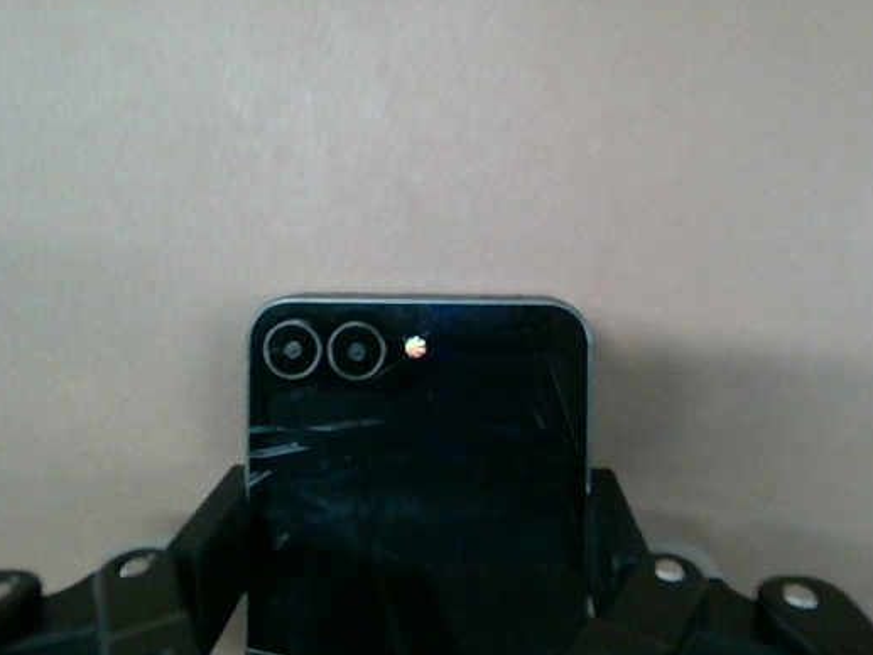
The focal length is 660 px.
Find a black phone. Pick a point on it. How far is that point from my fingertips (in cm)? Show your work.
Where the fingertips would meet: at (427, 493), depth ≈ 16.4 cm
Black phone: at (419, 431), depth ≈ 13.5 cm
Forward = object depth - fingertip depth = 13.5 - 16.4 = -2.9 cm
Right of the fingertips ≈ 0.0 cm
Down from the fingertips ≈ -2.3 cm
Total distance = √(forward² + right² + down²) = √((-2.9)² + 0.0² + (-2.3)²) = 3.7 cm
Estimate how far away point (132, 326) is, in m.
0.155
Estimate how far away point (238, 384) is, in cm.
15.5
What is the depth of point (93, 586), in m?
0.106
